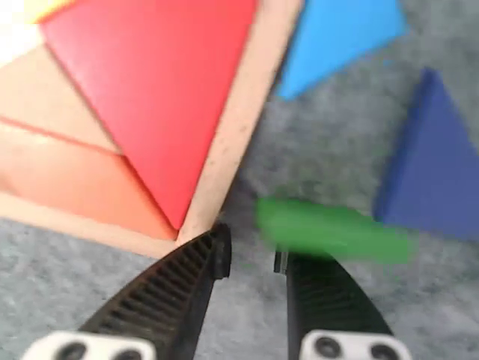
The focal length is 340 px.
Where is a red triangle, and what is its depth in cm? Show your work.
Location: (152, 64)
Opposite edges: (60, 61), (219, 115)
Apparent size = √((219 - 60)² + (115 - 61)²) = 168 px
Actual size ≈ 4.8 cm
Depth = focal length × actual size / apparent size = 340 × 4.8 / 168 = 9.7 cm
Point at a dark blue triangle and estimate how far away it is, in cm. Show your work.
Location: (429, 191)
Opposite edges: (425, 230), (451, 100)
Apparent size = √((451 - 425)² + (230 - 100)²) = 133 px
Actual size ≈ 4.5 cm
Depth = focal length × actual size / apparent size = 340 × 4.5 / 133 = 11.5 cm
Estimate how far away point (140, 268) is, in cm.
13.2
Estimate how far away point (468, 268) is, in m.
0.125
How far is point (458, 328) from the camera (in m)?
0.139
